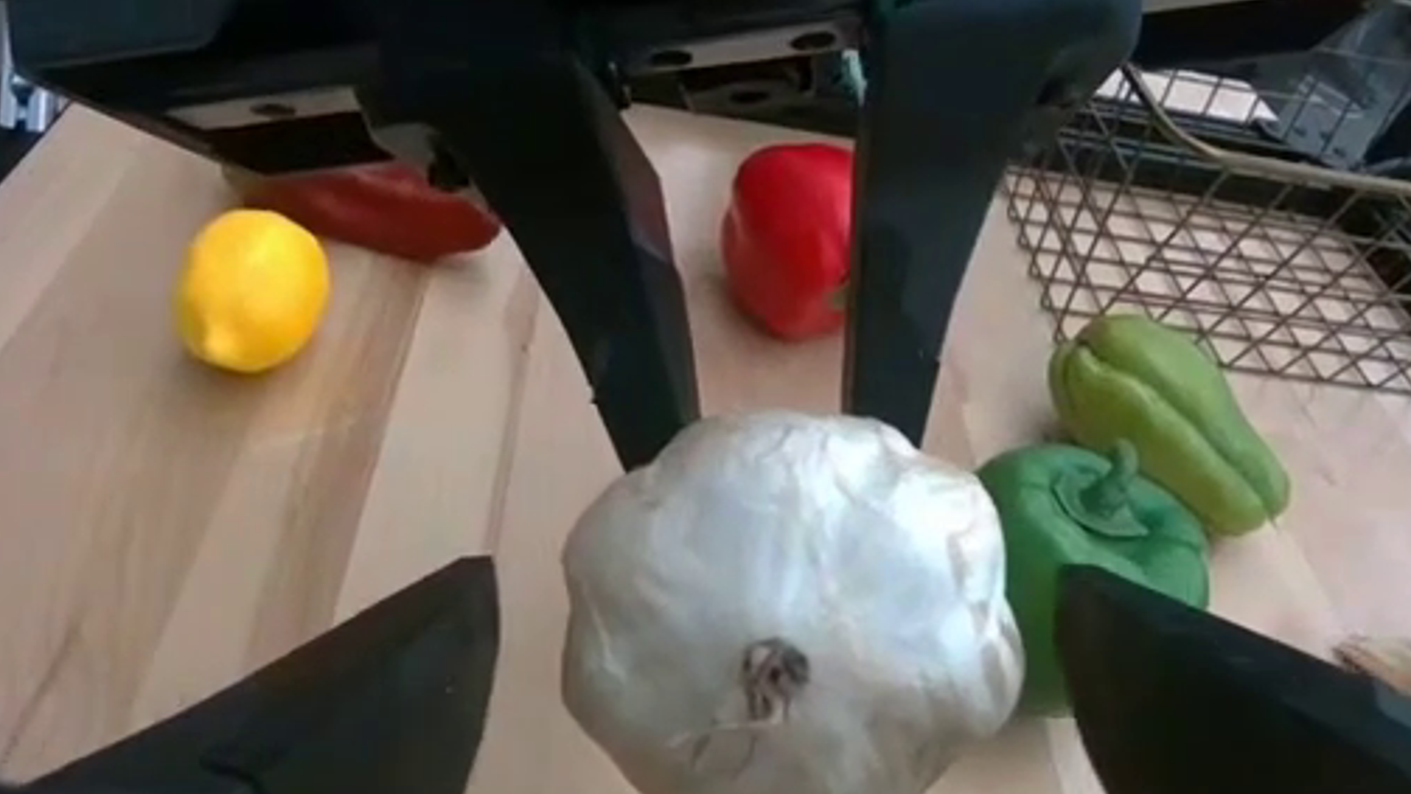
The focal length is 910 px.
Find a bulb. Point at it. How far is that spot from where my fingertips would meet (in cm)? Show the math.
Where the fingertips would meet: pixel (789, 597), depth ≈ 10.9 cm
Bulb: pixel (795, 621), depth ≈ 8.4 cm
Forward = object depth − fingertip depth = 8.4 − 10.9 = -2.5 cm
Right of the fingertips ≈ -0.2 cm
Down from the fingertips ≈ -0.2 cm
Straight-line distance = √(forward² + right² + down²) = √((-2.5)² + (-0.2)² + (-0.2)²) = 2.5 cm
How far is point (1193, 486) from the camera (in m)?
0.35
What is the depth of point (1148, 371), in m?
0.35
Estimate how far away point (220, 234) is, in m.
0.32
